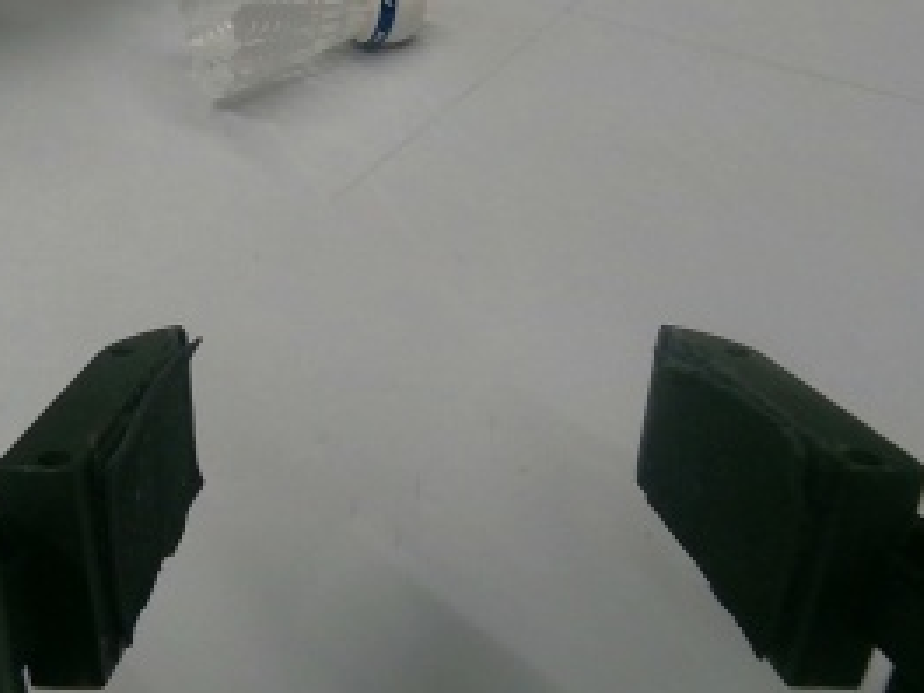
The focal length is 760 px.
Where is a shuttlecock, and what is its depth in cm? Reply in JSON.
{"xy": [285, 1], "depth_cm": 21.9}
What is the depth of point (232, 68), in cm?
22.7
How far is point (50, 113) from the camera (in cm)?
24.9
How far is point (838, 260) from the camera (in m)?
0.182
